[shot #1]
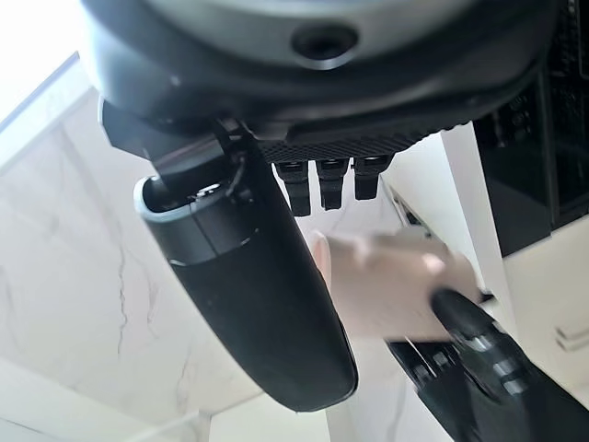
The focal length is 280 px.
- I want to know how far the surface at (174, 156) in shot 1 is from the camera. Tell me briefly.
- Somewhere near 2.2 in.
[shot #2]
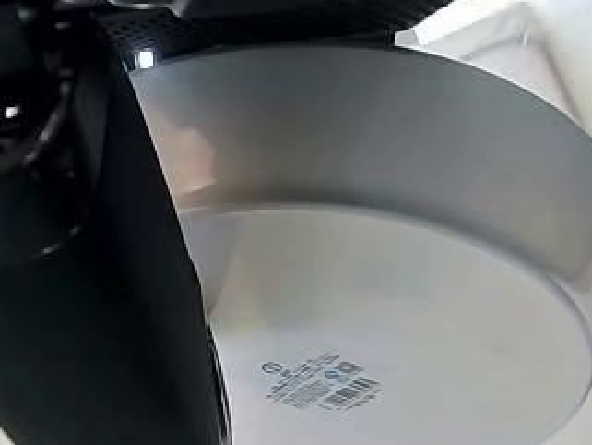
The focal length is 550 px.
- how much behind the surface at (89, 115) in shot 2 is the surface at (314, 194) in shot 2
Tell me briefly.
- 2.3 in behind.
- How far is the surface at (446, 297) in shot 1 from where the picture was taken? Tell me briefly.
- Roughly 7.8 in from the viewpoint.
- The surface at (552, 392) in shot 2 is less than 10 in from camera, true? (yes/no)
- yes
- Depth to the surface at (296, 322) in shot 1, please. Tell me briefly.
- Roughly 2.7 in.
